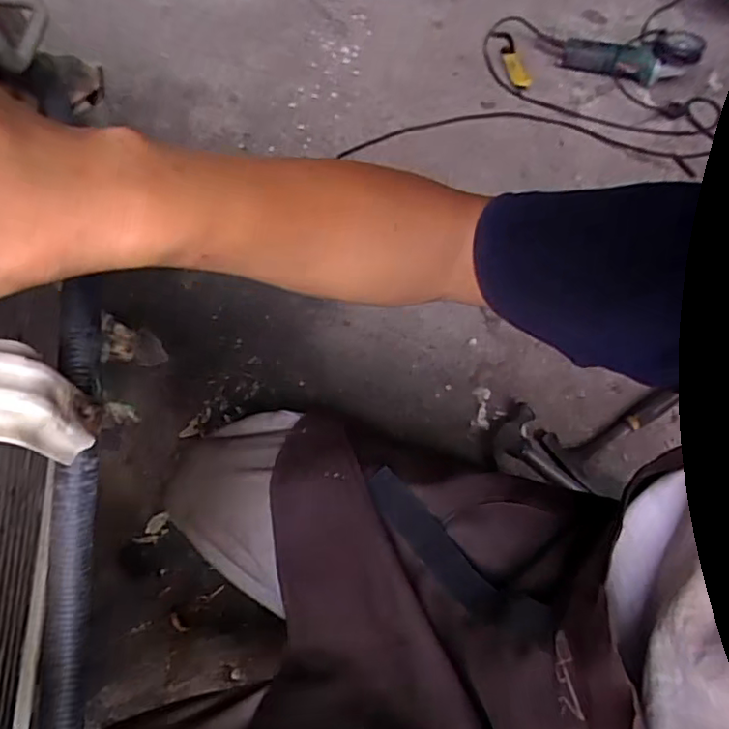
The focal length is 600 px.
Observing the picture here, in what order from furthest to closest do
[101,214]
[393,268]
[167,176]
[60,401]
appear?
1. [393,268]
2. [60,401]
3. [167,176]
4. [101,214]

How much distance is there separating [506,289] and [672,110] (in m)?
1.170

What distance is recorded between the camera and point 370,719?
1.578 feet

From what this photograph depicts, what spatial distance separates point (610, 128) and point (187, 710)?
1249mm

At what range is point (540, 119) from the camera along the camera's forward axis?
123.6 centimetres

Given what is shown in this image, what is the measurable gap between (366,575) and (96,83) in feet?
1.674

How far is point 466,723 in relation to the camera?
0.438 meters

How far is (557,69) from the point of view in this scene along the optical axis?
127.7cm

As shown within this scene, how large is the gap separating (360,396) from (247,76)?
0.797 meters

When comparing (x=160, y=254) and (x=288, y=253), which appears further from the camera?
(x=288, y=253)

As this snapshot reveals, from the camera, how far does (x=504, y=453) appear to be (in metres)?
0.896

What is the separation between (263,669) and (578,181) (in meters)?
1.010

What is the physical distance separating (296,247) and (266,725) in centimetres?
41.6

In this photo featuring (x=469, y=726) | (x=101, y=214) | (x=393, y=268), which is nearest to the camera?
(x=101, y=214)

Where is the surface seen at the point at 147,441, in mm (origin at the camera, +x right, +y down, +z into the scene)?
(-336, 119, 923)

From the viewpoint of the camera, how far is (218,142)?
1.266 m

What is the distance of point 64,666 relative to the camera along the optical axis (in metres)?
0.297

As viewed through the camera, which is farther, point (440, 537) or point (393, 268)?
point (440, 537)

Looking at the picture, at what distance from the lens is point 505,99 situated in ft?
4.124

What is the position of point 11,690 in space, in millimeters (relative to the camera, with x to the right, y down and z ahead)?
(-278, 256, 469)

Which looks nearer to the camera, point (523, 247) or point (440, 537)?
point (523, 247)

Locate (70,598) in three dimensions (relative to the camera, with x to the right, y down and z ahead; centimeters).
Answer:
(-14.8, 11.8, 30.1)

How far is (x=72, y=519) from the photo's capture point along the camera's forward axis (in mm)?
299
